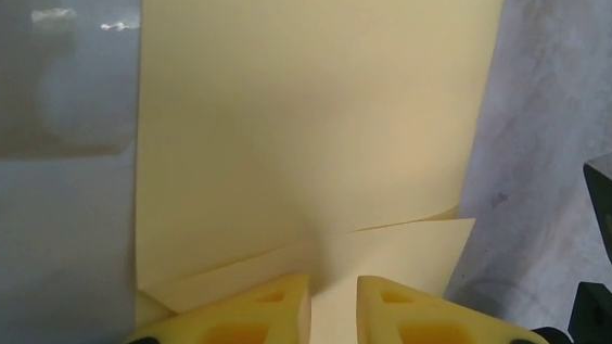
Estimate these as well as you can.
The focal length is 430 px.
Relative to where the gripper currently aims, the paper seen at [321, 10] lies 0.003 m to the left and 0.059 m up.
